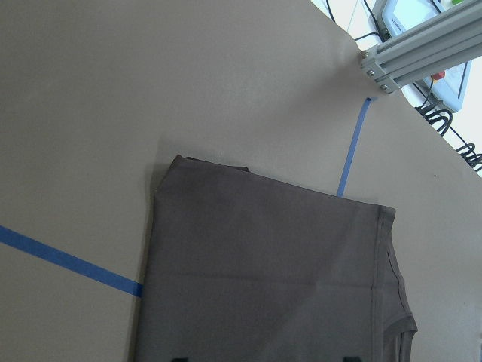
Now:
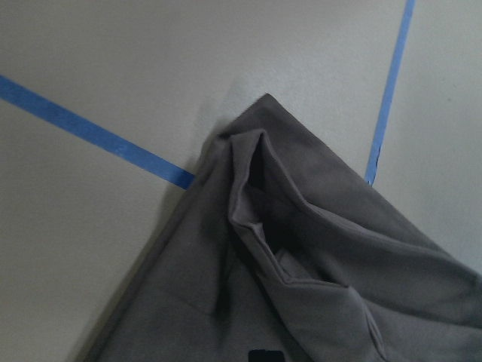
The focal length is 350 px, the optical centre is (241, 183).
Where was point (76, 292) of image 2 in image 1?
out of view
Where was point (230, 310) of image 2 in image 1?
out of view
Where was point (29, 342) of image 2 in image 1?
out of view
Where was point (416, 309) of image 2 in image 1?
out of view
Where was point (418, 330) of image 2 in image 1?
out of view
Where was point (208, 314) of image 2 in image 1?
out of view
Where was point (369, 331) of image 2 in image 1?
out of view
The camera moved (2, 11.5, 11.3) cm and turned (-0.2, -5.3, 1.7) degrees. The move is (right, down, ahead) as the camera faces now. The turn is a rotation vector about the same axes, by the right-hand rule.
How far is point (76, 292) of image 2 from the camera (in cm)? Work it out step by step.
Same point in image 1: out of view, so can't triangulate
Estimated depth ≈ 16.6 cm
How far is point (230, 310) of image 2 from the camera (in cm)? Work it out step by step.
Same point in image 1: out of view, so can't triangulate
Estimated depth ≈ 20.1 cm
